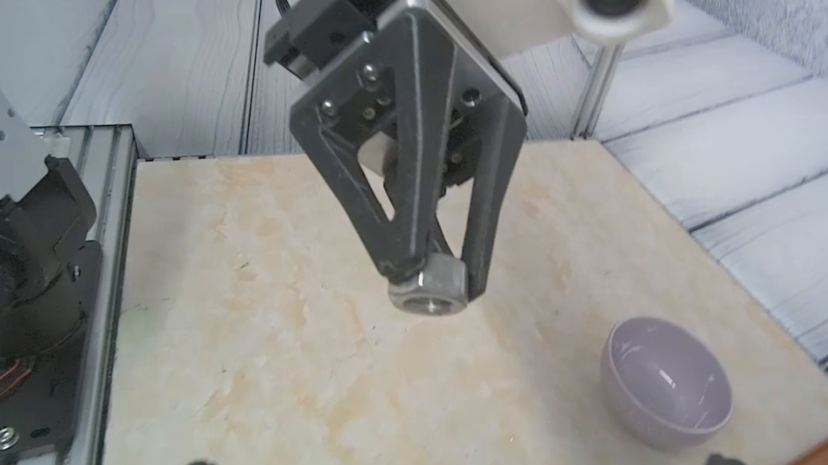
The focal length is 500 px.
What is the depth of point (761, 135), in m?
0.668
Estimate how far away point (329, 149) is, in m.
0.174
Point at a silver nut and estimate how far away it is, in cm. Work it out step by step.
Location: (428, 294)
Opposite edges: (390, 283), (466, 283)
Size in the image = 466 - 390 = 76 px
Physical size ≈ 2.4 cm
Depth = focal length · physical size / size in the image = 500 · 2.4 / 76 = 15.8 cm
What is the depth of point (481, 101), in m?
0.187
